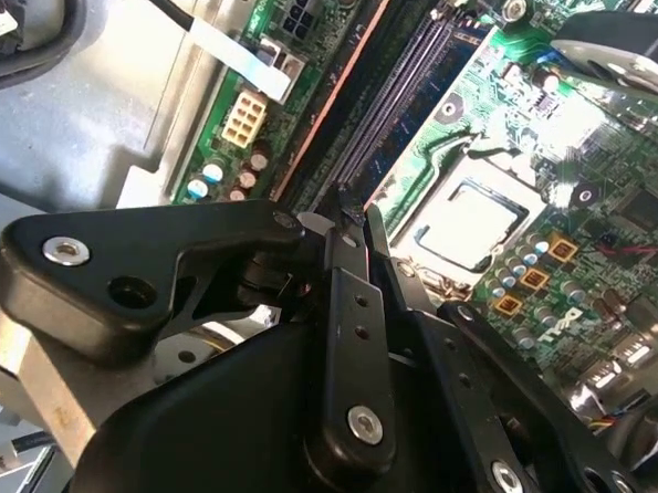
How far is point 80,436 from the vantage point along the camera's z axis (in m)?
0.06

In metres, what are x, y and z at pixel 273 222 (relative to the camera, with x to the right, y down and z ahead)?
(-0.014, -0.006, 0.109)

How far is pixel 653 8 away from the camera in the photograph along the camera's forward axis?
150mm

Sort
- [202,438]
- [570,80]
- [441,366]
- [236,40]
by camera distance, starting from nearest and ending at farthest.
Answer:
[202,438] → [441,366] → [570,80] → [236,40]

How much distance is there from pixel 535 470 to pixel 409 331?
3.6cm

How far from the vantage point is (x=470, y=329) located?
4.41 inches

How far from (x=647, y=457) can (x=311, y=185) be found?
17.8 centimetres

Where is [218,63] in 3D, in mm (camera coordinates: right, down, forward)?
(-43, -72, 170)

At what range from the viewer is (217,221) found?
0.10 m

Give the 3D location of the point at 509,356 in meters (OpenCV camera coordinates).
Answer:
(0.044, 0.027, 0.106)

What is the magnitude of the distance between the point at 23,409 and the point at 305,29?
0.13 metres

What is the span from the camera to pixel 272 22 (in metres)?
0.15

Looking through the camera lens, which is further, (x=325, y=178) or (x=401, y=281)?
(x=325, y=178)

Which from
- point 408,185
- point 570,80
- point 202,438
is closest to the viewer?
point 202,438

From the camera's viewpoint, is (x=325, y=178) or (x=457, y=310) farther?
(x=325, y=178)

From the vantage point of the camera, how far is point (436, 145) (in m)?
0.18

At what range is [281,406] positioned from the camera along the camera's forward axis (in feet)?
0.23

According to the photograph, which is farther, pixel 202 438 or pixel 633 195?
pixel 633 195

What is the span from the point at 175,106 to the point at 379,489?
0.556 feet

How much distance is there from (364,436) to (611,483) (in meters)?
0.05

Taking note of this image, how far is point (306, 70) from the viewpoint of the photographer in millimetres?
160

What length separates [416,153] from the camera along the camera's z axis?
0.583ft

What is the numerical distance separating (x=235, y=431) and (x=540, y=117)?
6.50 inches
